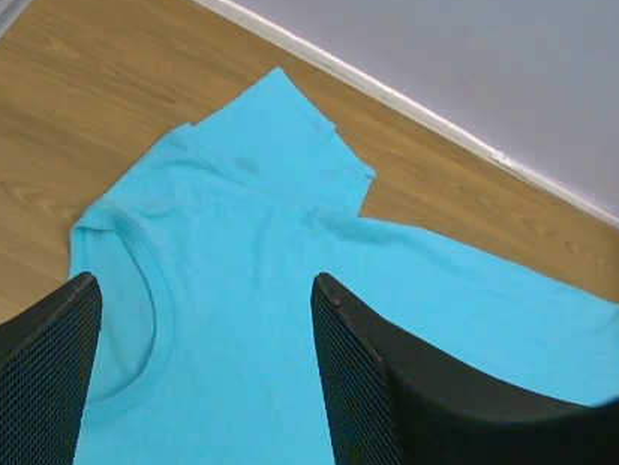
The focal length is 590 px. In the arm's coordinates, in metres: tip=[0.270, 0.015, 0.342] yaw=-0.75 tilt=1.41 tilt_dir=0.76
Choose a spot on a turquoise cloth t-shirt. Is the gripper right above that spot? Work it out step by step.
Turquoise cloth t-shirt: pixel (204, 459)
Spot straight below the gripper: (56, 455)
Error right in the picture ≈ 0.110 m
Error up in the picture ≈ 0.002 m
Picture right, in the arm's axes = (cos(yaw), sin(yaw)) = (cos(-0.75), sin(-0.75)) = (0.732, -0.682)
Picture up, in the arm's axes = (-sin(yaw), cos(yaw)) = (0.682, 0.732)
Move = error right · picture right + error up · picture up = 0.110 · (0.732, -0.682) + 0.002 · (0.682, 0.732) = (0.082, -0.074) m
New position = tip + move = (0.270, 0.015) + (0.082, -0.074) = (0.352, -0.059) m
Length of the move = √(0.082² + (-0.074)²) = 0.110 m
Lined up (within 0.02 m)? 0.110 ≥ 0.02, so no
